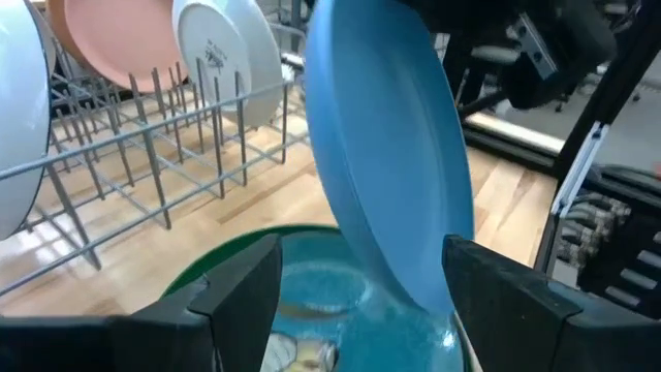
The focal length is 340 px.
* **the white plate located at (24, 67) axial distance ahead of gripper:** 14.7 cm
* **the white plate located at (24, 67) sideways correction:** left: 22.5 cm
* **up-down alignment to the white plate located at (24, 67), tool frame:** up: 5.6 cm
